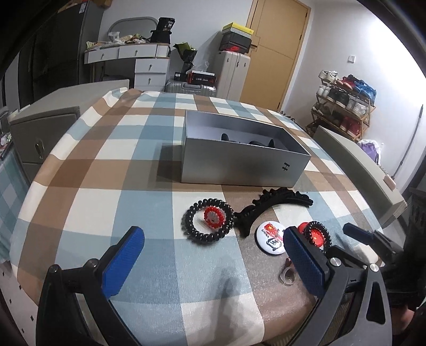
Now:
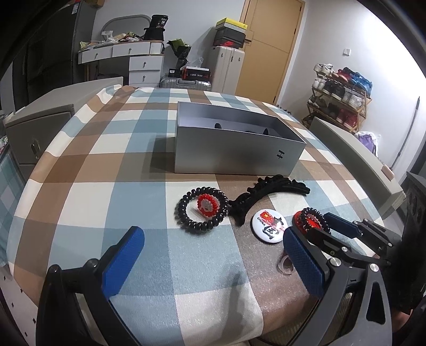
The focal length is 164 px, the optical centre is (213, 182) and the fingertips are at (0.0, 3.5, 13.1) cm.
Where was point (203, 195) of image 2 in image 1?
[210, 207]
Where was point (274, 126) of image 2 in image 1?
[279, 136]
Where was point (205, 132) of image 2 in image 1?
[213, 144]
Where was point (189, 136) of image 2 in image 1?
[197, 147]
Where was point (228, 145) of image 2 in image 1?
[235, 157]
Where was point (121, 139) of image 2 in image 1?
[127, 145]
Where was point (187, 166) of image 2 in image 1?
[193, 176]
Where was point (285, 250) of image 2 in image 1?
[286, 259]
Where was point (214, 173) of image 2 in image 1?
[220, 184]
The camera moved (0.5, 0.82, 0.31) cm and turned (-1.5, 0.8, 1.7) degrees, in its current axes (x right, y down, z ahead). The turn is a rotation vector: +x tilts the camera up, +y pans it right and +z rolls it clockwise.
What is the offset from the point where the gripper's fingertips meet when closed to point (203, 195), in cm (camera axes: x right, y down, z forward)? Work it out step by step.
Same point in image 1: (210, 207)
Lens distortion: small
Corrected for the turn = (210, 207) rotated by (1.5, -0.8, -1.7) degrees = (208, 203)
Shift in y = 203 - 195 = 8 px, too small to triangulate
Estimated depth ≈ 15.8 cm
Right of the camera = (x - centre x) × depth / focal length = (203 - 213) × 15.8 / 164 = -1.0 cm
Down from the camera = (y - centre y) × depth / focal length = (195 - 182) × 15.8 / 164 = 1.3 cm
From the fingertips = (right, down, depth) - fingertips = (-1.0, 1.3, 15.8) - (0.0, 3.5, 13.1) = (-1.0, -2.2, 2.7) cm
Would closing now pinch that exact spot? no
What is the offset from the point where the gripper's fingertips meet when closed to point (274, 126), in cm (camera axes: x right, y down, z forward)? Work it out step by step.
Same point in image 1: (279, 136)
Lens distortion: small
Corrected for the turn = (279, 136) rotated by (1.5, -0.8, -1.7) degrees = (275, 130)
Shift in y = 130 - 126 = 4 px, too small to triangulate
Estimated depth ≈ 27.9 cm
Right of the camera ≈ 11.4 cm
Down from the camera ≈ -10.5 cm
From the fingertips = (right, down, depth) - fingertips = (11.4, -10.5, 27.9) - (0.0, 3.5, 13.1) = (11.4, -14.0, 14.8) cm
Would closing now pinch that exact spot? no
